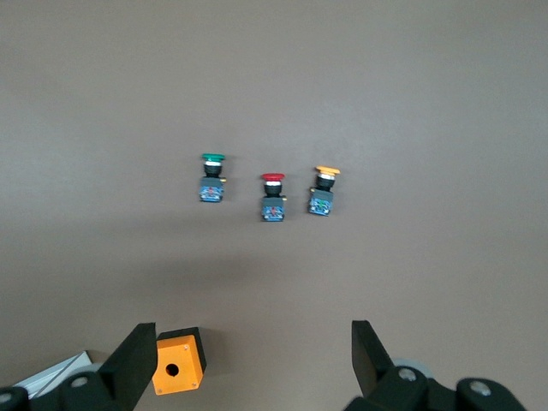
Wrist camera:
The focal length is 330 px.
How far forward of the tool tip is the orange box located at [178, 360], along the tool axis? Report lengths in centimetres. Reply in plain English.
To be level with the orange box located at [178, 360], the gripper must still advance 34.5 cm.
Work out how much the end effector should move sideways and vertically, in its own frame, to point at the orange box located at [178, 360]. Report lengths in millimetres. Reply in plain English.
The in-plane displacement from the gripper axis to the orange box located at [178, 360] amounts to 143 mm left and 230 mm down.
